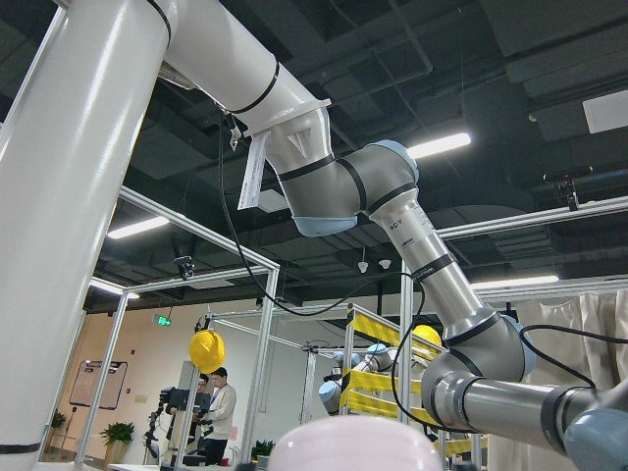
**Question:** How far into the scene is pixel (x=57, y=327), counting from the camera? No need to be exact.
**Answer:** 423 mm, roughly.

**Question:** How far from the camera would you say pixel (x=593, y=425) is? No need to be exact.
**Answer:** I'd say 403 mm.

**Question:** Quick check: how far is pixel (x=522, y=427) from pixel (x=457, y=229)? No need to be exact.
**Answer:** Approximately 1014 mm.

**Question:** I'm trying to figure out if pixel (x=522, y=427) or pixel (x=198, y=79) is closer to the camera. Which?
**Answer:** Pretty sure it's pixel (x=522, y=427).

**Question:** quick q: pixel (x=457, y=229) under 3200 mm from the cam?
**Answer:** yes

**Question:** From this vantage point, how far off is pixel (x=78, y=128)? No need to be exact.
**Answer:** Maybe 478 mm.

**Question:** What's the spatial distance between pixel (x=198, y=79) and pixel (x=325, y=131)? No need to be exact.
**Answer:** Straight line: 244 mm.

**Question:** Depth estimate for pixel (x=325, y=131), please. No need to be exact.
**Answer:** Its depth is about 828 mm.

